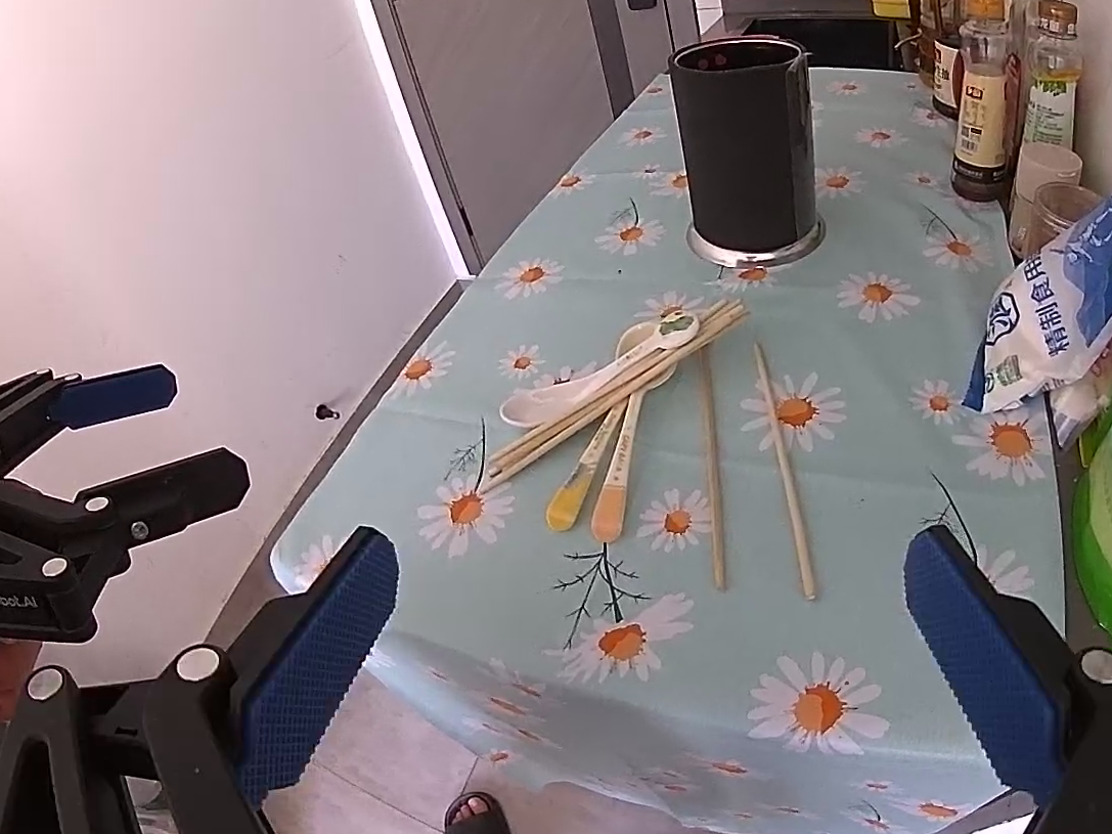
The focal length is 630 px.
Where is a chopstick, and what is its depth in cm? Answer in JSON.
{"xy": [797, 524], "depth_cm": 31.6}
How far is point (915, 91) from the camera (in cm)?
75.0
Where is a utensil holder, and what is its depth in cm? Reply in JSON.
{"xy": [741, 90], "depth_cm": 40.8}
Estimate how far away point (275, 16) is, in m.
1.253
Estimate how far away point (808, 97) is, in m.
0.435
